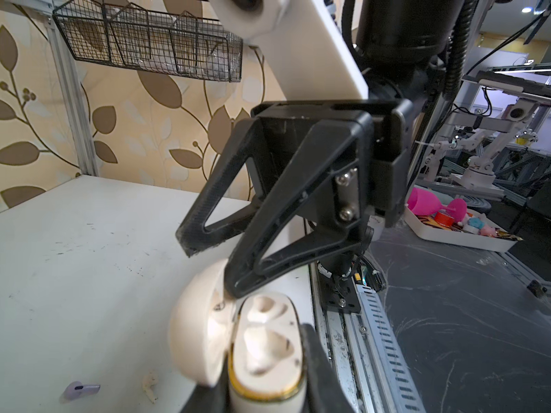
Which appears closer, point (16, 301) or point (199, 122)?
point (16, 301)

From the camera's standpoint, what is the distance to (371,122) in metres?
0.106

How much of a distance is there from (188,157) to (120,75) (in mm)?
278

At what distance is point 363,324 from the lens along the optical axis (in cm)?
39.4

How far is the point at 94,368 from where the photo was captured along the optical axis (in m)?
0.282

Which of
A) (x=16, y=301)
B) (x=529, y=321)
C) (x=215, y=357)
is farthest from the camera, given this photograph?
(x=529, y=321)

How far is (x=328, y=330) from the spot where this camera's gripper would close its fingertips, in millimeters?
329

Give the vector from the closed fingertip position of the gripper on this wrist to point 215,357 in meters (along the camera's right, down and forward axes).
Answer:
(-0.013, -0.012, -0.032)

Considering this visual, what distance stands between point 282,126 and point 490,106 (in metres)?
0.802

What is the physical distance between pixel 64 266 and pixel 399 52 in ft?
1.839

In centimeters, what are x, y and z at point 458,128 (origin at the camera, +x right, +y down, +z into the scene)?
(49.8, -20.0, 64.5)

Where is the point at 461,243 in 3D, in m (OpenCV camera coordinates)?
(0.512, 0.095, 0.654)

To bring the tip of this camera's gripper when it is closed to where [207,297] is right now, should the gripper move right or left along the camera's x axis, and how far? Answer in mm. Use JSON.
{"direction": "left", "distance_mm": 18}

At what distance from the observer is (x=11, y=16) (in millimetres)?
501

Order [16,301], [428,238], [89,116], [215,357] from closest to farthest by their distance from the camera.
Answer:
[215,357]
[16,301]
[428,238]
[89,116]

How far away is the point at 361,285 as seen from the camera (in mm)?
476

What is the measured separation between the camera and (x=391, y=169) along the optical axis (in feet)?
0.361

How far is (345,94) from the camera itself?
0.405 feet

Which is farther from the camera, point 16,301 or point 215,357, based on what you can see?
point 16,301

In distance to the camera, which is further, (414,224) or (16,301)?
(414,224)

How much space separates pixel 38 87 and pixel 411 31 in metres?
0.843

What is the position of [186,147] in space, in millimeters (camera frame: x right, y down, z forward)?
(-287, -175, 727)

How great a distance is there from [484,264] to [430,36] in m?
0.681

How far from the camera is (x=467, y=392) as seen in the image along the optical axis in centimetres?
32.7

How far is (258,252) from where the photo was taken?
0.320 ft

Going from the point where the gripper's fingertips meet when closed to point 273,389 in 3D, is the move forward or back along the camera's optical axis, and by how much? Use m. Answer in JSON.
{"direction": "back", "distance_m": 0.037}

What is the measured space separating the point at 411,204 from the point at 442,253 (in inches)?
6.76
